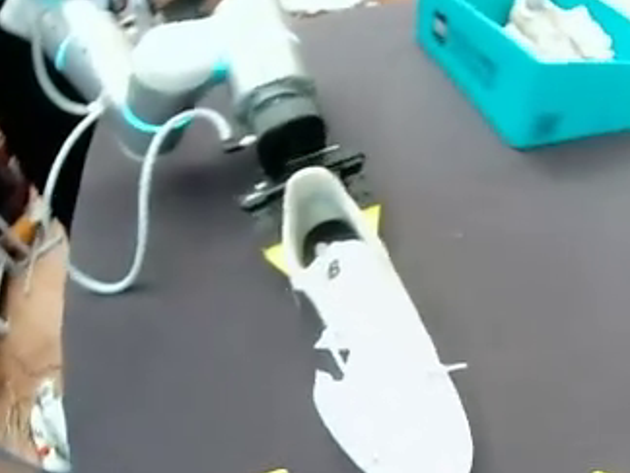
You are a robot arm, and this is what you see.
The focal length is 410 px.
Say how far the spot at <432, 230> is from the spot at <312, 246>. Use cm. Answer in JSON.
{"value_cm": 13.6}
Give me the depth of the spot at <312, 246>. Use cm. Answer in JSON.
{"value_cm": 39.3}
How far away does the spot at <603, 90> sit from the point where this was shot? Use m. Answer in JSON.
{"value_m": 0.415}
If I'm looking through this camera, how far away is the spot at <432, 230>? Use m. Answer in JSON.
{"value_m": 0.432}
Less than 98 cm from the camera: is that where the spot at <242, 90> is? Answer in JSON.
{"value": true}
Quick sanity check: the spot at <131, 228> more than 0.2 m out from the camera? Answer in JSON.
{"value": true}
